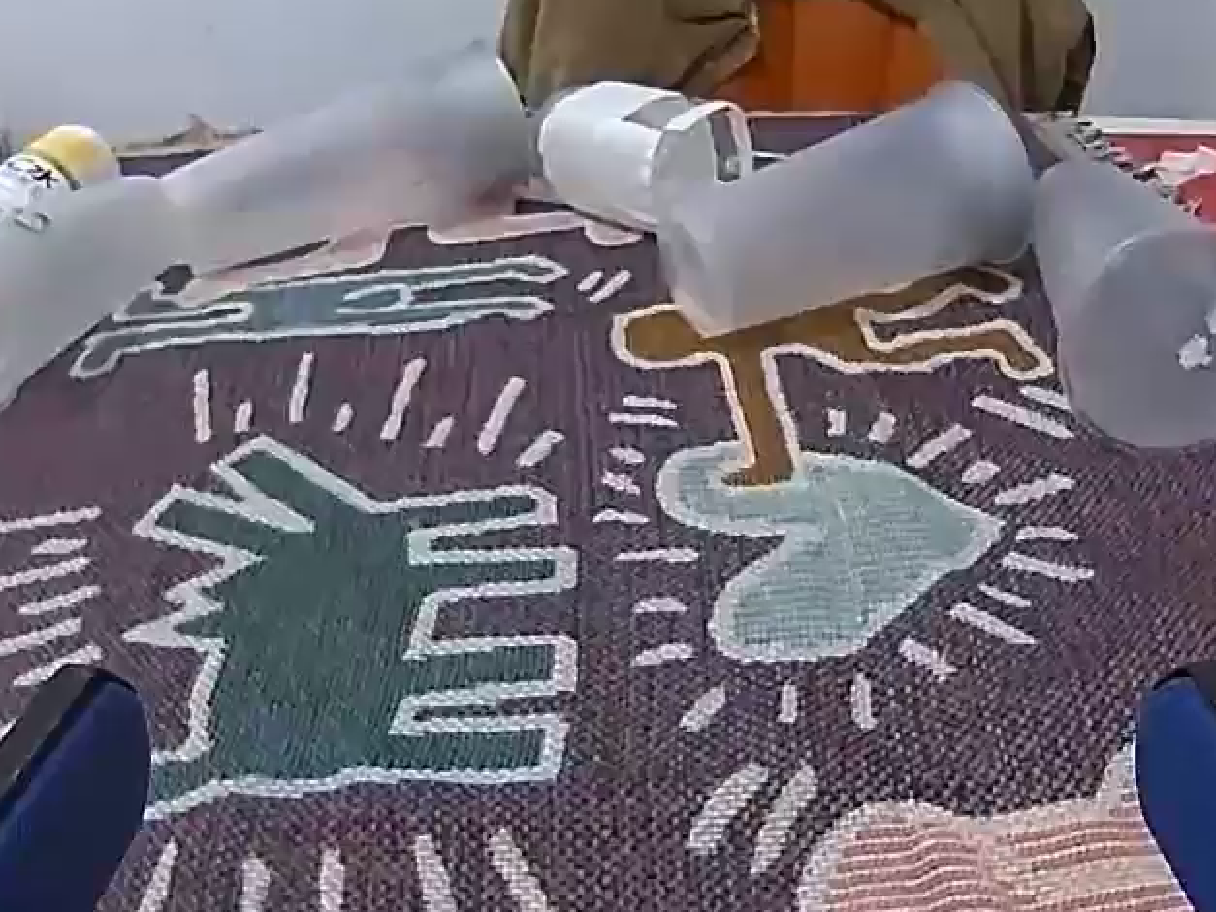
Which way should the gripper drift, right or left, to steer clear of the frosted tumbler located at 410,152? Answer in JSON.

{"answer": "right"}

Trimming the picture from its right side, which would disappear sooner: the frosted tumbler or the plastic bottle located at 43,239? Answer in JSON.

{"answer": "the frosted tumbler"}

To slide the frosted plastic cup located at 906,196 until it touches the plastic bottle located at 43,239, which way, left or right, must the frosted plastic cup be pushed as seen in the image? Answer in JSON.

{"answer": "left"}

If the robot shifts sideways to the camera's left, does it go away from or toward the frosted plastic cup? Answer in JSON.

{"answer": "away from"}

